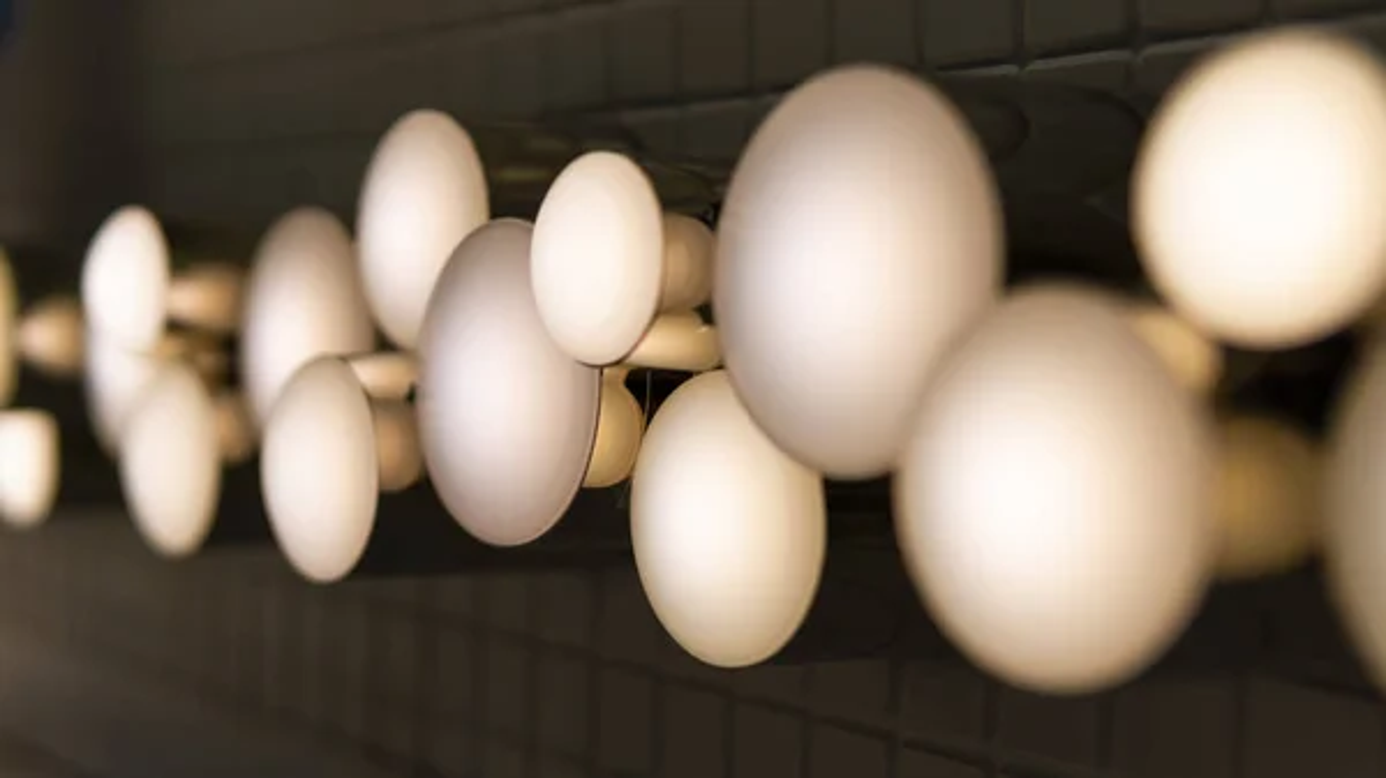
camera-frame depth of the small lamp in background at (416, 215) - 1.73m
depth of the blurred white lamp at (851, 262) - 1.20m
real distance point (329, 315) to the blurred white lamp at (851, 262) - 0.81m
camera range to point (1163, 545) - 1.12m
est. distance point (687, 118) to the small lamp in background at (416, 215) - 0.39m
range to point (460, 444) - 1.54m
